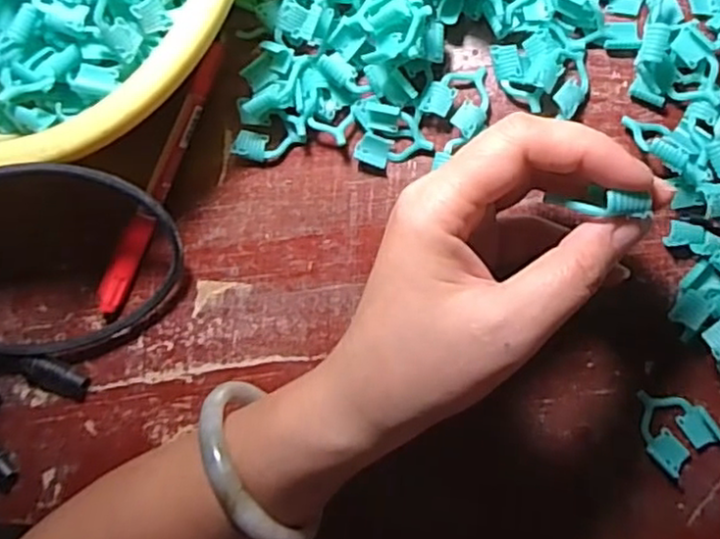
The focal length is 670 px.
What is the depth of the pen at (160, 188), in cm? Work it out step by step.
Edges: (218, 38), (102, 318)
Real size parallel to the image plane: about 14.9 cm
Size in pixels = sqrt((218 - 102)^2 + (318 - 38)^2) = 303 px
Distance = focal length * real size / size in pixels = 670 * 14.9 / 303 = 32.9 cm
